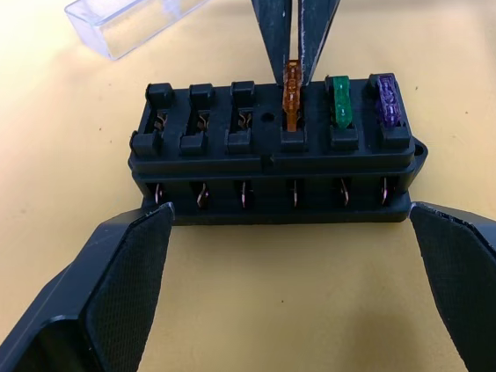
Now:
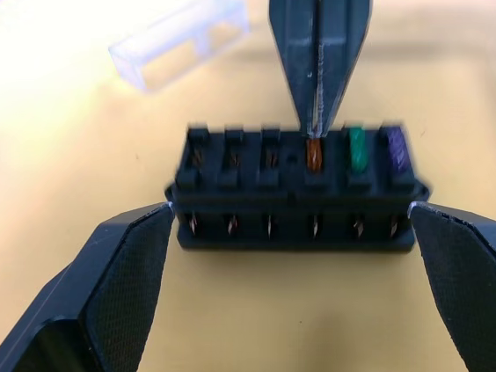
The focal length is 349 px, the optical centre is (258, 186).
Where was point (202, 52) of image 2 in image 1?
[172, 11]
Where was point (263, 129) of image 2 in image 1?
[234, 82]
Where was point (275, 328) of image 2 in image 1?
[253, 310]
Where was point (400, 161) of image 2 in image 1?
[392, 114]
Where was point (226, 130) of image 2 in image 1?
[191, 85]
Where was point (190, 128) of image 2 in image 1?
[149, 84]
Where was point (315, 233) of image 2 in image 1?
[296, 201]
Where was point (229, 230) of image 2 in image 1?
[199, 201]
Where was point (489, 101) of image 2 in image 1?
[491, 50]
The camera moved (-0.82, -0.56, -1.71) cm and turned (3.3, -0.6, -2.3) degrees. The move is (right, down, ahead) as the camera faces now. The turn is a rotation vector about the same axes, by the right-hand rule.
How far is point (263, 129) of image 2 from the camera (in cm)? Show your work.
In image 1: (234, 82)
Lens distortion: small
Without the rotation = (234, 82) rotated by (-3.3, 0.6, 2.3) degrees = (242, 103)
Disparity in y = 103 - 129 = -26 px
Pixels from centre = 103 - 186 = -83 px
Depth = (focal length * move down - pixels from centre * move ahead) / disparity = (349 * (-0.56) - (-83) * (-1.71)) / (-26) = (-195.44 - 141.93) / (-26) = -337.37 / (-26) = 13.0 cm
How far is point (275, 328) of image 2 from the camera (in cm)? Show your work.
In image 1: (253, 310)
Lens distortion: small
Without the rotation = (253, 310) rotated by (-3.3, 0.6, 2.3) degrees = (251, 333)
Disparity in x = 251 - 275 = -24 px
Pixels from centre = 251 - 258 = -7 px
Depth = (focal length * move right - pixels from centre * move ahead) / disparity = (349 * (-0.82) - (-7) * (-1.71)) / (-24) = (-286.18 - 11.97) / (-24) = -298.15 / (-24) = 12.4 cm
